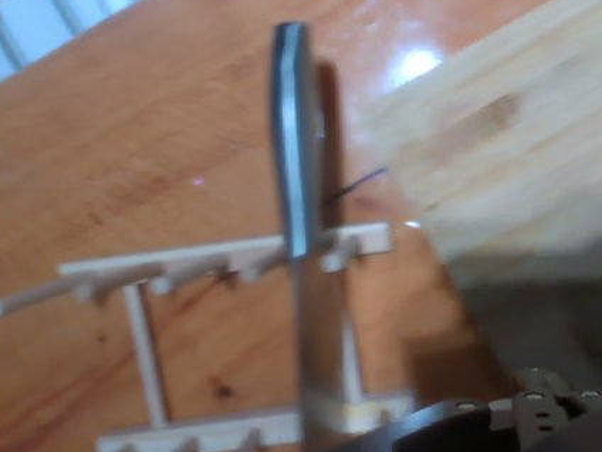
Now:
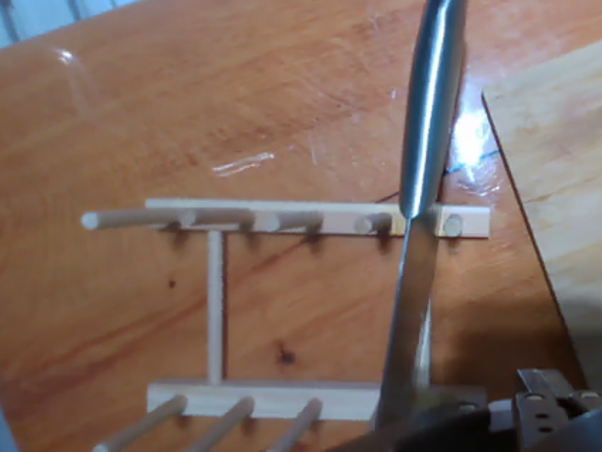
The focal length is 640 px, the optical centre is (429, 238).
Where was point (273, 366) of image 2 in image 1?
[213, 401]
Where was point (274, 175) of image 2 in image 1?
[178, 222]
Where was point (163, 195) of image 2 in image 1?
[75, 258]
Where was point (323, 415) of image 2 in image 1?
[266, 442]
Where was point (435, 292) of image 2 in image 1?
[352, 307]
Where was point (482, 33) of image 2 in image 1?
[352, 57]
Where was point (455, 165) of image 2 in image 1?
[348, 185]
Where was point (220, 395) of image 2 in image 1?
[166, 438]
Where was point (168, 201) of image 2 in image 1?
[79, 264]
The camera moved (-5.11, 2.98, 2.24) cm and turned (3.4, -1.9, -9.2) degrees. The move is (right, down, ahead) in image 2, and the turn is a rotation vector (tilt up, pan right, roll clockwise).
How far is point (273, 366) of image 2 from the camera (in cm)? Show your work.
In image 1: (213, 401)
Lens distortion: small
Corrected for the turn = (213, 401) rotated by (-3.4, 1.9, 9.2) degrees = (207, 404)
Shift in x = 207 - 273 = -66 px
Pixels from centre = 207 - 429 = -222 px
Depth = (focal length · move right - pixels from centre · move ahead) / shift = (640 · (-5.11) - (-222) · 2.24) / (-66) = (-3270.4 - (-497.28)) / (-66) = -2773.12 / (-66) = 42.0 cm
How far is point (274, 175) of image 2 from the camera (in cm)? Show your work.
In image 1: (178, 222)
Lens distortion: small
Corrected for the turn = (178, 222) rotated by (-3.4, 1.9, 9.2) degrees = (205, 222)
Shift in x = 205 - 274 = -69 px
Pixels from centre = 205 - 429 = -224 px
Depth = (focal length · move right - pixels from centre · move ahead) / shift = (640 · (-5.11) - (-224) · 2.24) / (-69) = (-3270.4 - (-501.76)) / (-69) = -2768.64 / (-69) = 40.1 cm
